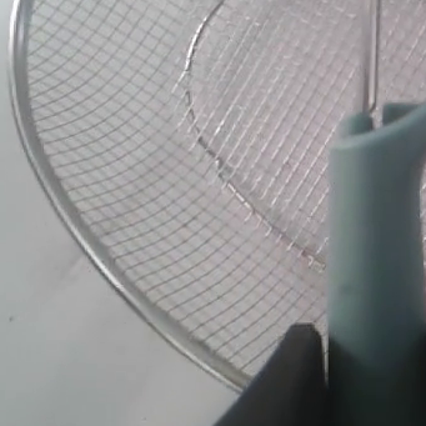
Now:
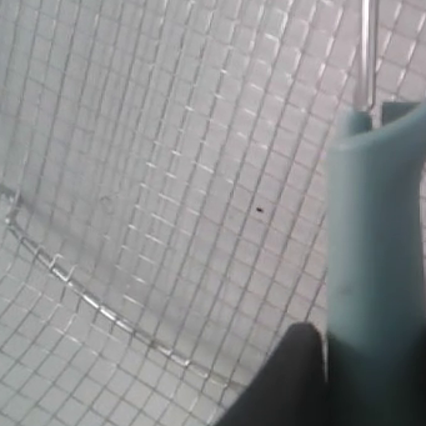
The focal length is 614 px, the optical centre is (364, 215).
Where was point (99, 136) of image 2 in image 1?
[298, 135]
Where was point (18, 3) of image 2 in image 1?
[262, 57]
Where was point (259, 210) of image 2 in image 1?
hidden
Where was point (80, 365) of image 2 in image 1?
[248, 272]
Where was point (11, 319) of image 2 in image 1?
[203, 241]
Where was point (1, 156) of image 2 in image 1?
[227, 140]
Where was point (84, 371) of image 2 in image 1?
[249, 277]
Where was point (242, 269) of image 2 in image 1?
hidden
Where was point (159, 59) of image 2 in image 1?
[346, 97]
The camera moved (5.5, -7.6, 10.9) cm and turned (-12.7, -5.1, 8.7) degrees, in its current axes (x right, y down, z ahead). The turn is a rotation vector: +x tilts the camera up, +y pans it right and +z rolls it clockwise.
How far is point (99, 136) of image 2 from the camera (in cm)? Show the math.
Same point in image 1: (298, 135)
Lens distortion: small
Without the rotation = (298, 135) rotated by (12.7, 5.1, -8.7) degrees = (328, -1)
Shift in x = 328 - 99 = 229 px
Pixels from centre = 328 - 364 = -36 px
Depth = (focal length * move right - pixels from centre * move ahead) / shift = (614 * 5.5 - (-36) * 10.9) / 229 = (3377 - (-392.4)) / 229 = 3769.4 / 229 = 16.5 cm
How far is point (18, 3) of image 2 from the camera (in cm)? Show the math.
Same point in image 1: (262, 57)
Lens distortion: small
Without the rotation = (262, 57) rotated by (12.7, 5.1, -8.7) degrees = (276, -81)
Shift in x = 276 - 18 = 258 px
Pixels from centre = 276 - 364 = -88 px
Depth = (focal length * move right - pixels from centre * move ahead) / shift = (614 * 5.5 - (-88) * 10.9) / 258 = (3377 - (-959.2)) / 258 = 4336.2 / 258 = 16.8 cm
